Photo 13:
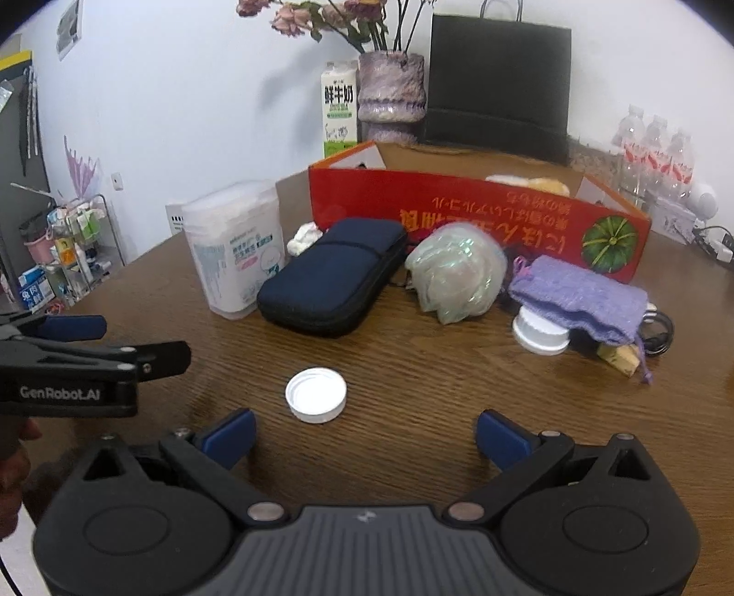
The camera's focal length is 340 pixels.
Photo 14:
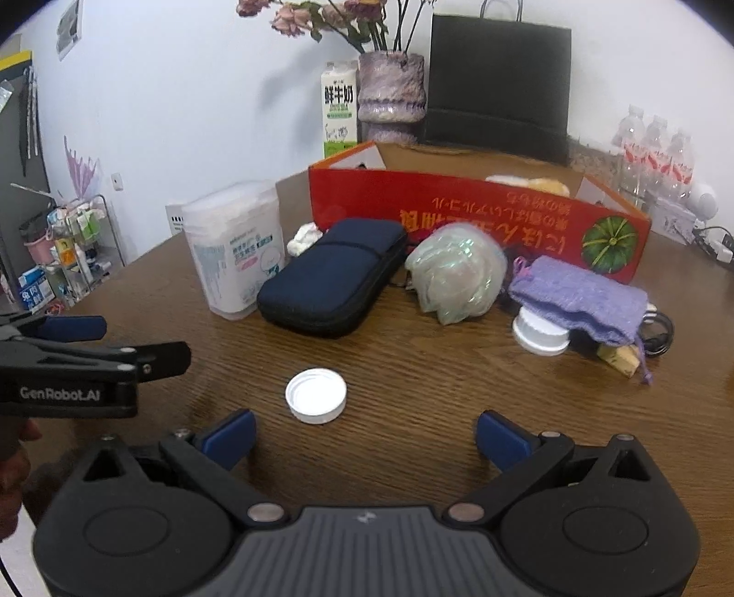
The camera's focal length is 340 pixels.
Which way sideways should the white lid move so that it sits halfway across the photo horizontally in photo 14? Left.
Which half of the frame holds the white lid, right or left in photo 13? Right.
